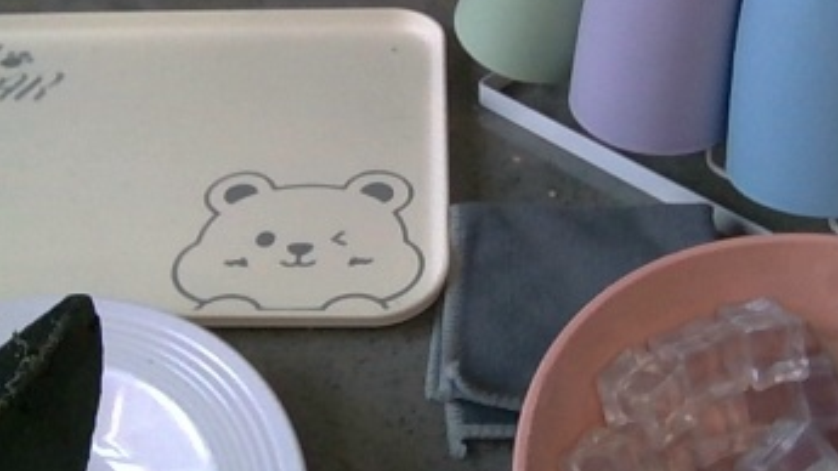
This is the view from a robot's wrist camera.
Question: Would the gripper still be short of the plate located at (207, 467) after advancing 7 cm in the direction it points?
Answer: Yes.

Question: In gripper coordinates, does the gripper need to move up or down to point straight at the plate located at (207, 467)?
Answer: Down.

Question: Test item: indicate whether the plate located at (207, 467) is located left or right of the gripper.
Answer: Left.

